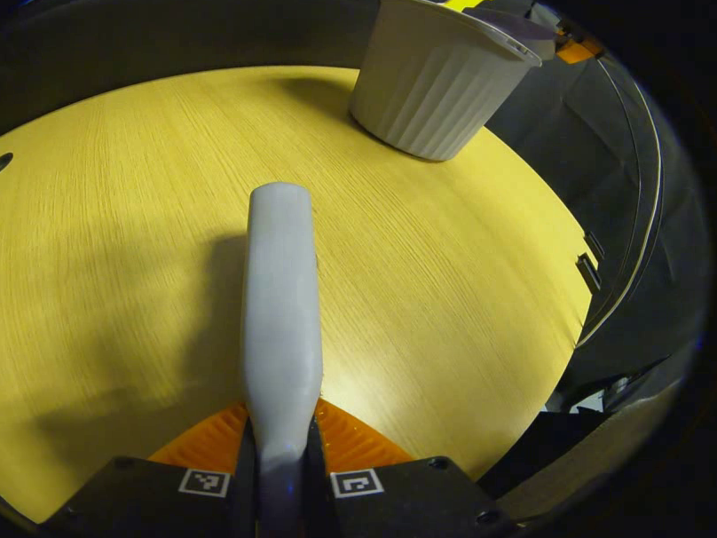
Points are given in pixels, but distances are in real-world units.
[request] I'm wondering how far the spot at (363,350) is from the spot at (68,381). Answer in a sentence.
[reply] The distance separating the spot at (68,381) and the spot at (363,350) is roughly 0.206 metres.
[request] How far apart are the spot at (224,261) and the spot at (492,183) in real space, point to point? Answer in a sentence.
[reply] In the real scene, the spot at (224,261) and the spot at (492,183) are separated by 0.385 metres, point to point.
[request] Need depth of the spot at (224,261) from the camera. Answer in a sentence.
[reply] The distance between the lens and the spot at (224,261) is 0.177 metres.
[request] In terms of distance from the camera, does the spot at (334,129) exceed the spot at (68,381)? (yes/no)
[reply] Yes.
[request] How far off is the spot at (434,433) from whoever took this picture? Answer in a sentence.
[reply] The depth at the spot at (434,433) is 0.178 metres.
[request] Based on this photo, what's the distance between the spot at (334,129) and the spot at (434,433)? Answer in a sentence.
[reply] The Euclidean distance from the spot at (334,129) to the spot at (434,433) measures 0.350 metres.
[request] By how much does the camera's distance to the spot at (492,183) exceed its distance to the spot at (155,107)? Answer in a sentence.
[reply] In this image, the spot at (492,183) is behind the spot at (155,107) by roughly 0.157 metres.
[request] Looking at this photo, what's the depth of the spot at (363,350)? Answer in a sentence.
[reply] The spot at (363,350) appears at a camera distance of 0.187 metres.
